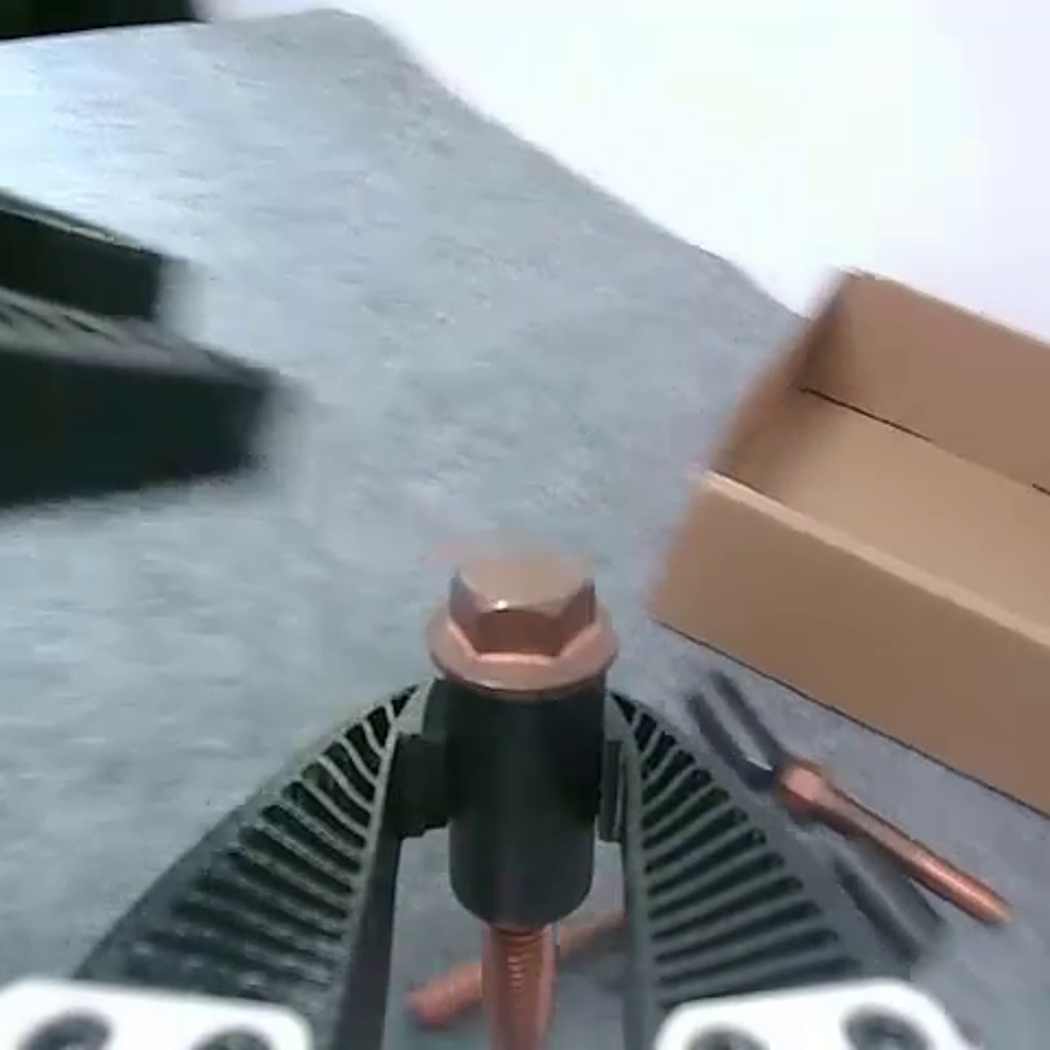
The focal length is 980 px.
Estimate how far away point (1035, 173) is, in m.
0.439
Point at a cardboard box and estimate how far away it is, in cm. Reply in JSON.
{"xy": [957, 530], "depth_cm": 42.6}
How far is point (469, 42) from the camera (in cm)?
63.0
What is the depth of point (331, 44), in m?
0.655
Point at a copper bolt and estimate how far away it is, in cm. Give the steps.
Position in the image: (810, 792)
Edge pixels: (781, 773), (996, 924)
Size in pixels = √((996 - 781)² + (924 - 773)²) = 263 px
Actual size ≈ 7.6 cm
Distance from the camera = focal length × actual size / size in pixels = 980 × 7.6 / 263 = 28.3 cm
